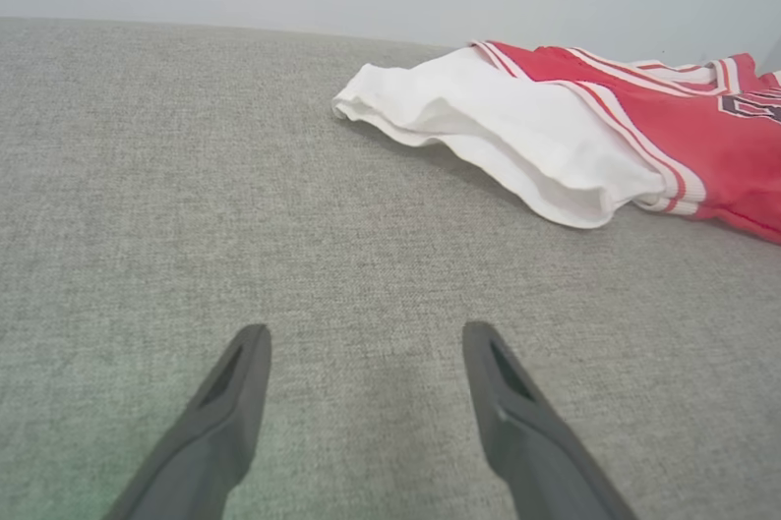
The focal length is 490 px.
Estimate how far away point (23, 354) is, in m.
0.122
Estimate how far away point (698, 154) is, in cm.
20.5
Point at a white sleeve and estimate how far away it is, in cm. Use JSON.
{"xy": [513, 125], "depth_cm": 19.2}
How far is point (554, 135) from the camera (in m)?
0.196
